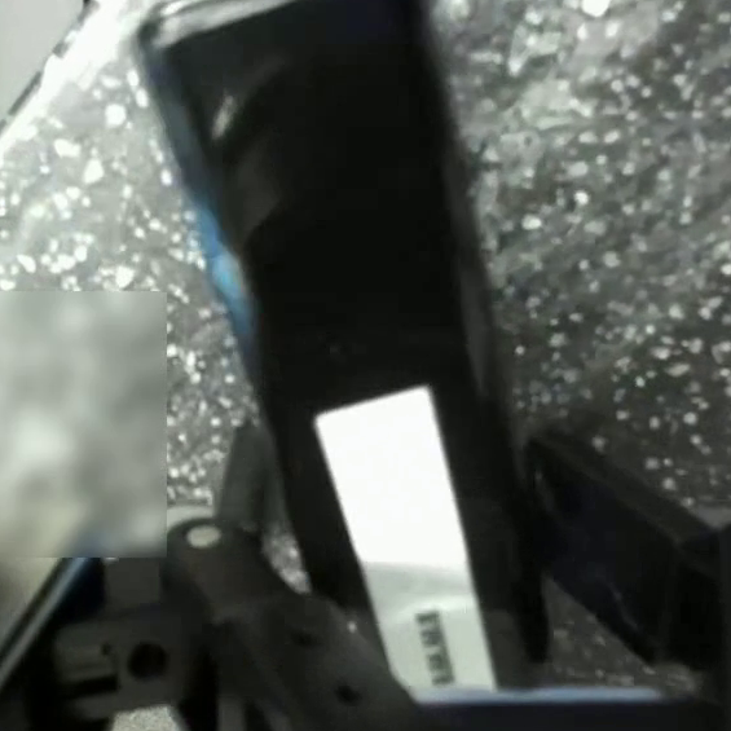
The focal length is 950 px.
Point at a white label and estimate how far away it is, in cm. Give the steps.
Location: (383, 448)
Endpoints: (360, 562), (464, 536)
Size in the image = sqrt((464 - 360)^2 + (562 - 536)^2) = 107 px
Real size ≈ 1.6 cm
Distance from the camera = focal length * real size / size in the image = 950 * 1.6 / 107 = 14.2 cm
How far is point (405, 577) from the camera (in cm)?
14.3
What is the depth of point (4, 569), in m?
0.111
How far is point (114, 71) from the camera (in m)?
0.152
